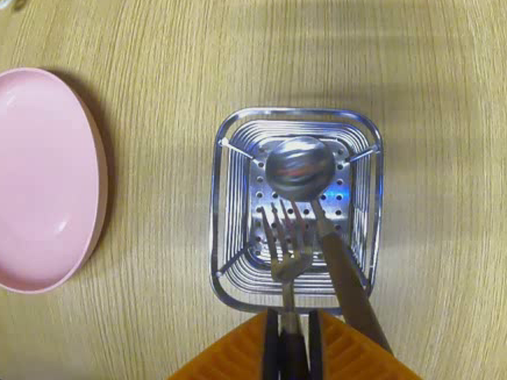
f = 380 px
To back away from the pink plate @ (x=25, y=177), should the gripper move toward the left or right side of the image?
right

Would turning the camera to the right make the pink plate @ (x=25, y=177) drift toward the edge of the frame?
yes

